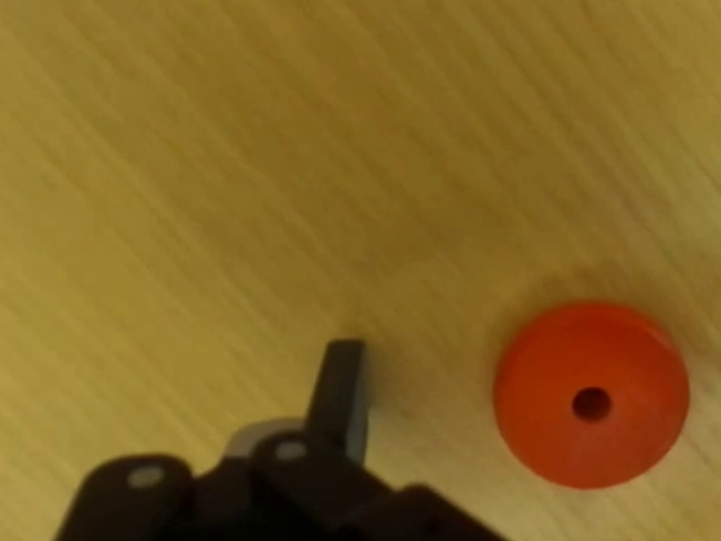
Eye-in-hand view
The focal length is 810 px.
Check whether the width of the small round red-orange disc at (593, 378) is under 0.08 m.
Yep
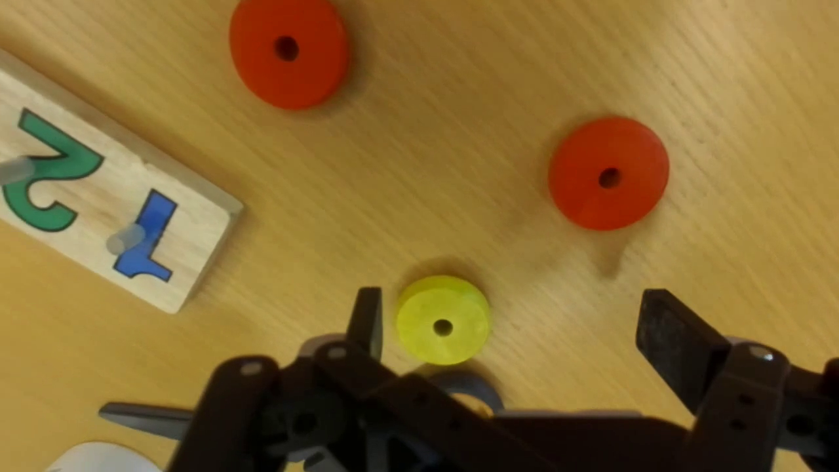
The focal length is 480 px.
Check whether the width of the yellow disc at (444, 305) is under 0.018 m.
Nope
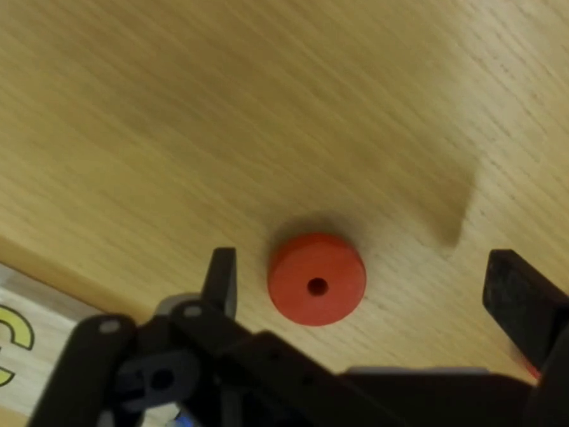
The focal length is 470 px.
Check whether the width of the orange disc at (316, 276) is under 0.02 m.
Nope
